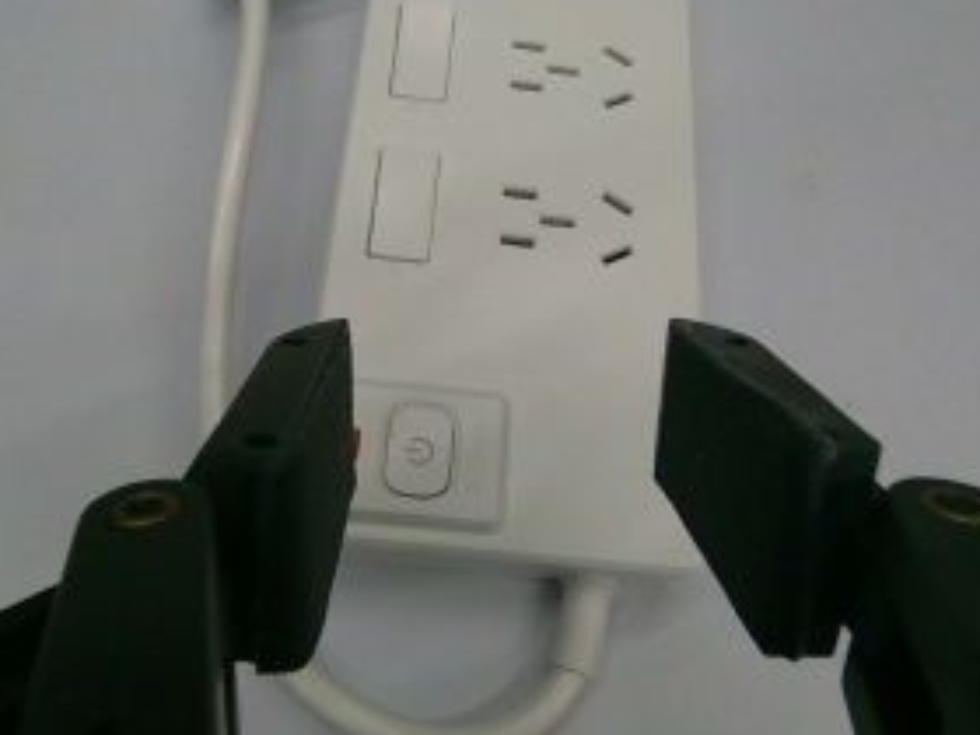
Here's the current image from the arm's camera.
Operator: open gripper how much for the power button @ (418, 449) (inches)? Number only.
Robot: 0.5
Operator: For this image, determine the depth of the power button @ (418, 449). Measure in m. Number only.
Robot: 0.152
